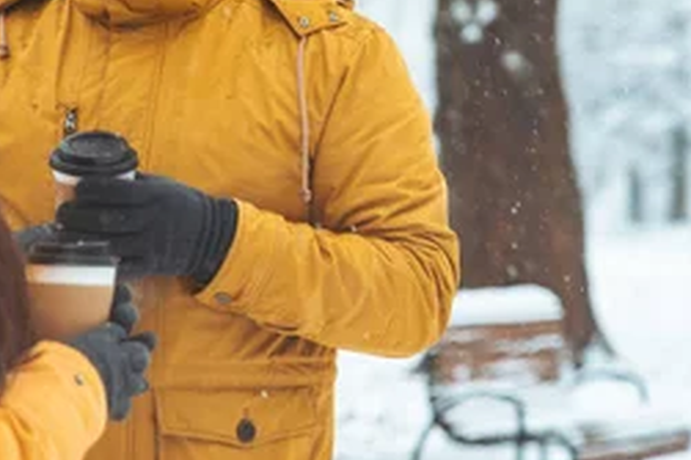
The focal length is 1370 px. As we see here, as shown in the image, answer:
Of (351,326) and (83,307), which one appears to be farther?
(351,326)

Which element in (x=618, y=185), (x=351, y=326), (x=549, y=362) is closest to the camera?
(x=351, y=326)

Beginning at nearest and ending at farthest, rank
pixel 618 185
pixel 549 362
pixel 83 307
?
pixel 83 307
pixel 549 362
pixel 618 185

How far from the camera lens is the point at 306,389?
86.7 inches

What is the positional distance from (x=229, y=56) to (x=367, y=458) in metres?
5.51

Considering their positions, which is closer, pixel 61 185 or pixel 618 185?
pixel 61 185

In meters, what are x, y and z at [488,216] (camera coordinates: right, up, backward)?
(0.89, 0.09, -8.51)

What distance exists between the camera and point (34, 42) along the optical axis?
7.56ft

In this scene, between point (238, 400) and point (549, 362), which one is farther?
point (549, 362)

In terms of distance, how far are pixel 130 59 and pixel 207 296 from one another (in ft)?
1.46

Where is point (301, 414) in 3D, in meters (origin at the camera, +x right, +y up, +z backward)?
(-0.07, -0.29, -2.19)

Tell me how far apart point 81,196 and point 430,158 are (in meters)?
0.65

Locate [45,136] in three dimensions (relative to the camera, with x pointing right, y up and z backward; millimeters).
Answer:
(-477, 150, -2211)

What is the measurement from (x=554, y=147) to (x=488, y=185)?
56cm

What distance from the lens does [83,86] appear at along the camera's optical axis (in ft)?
7.30

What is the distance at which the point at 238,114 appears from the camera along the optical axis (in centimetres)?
216

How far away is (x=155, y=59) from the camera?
7.27 feet

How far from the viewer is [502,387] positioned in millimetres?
7155

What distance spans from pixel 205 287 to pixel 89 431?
1.35 feet

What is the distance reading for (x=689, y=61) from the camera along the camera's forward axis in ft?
106

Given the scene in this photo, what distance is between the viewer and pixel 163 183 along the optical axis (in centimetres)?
188

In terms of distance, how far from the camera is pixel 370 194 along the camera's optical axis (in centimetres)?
217

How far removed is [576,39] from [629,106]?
23.9ft
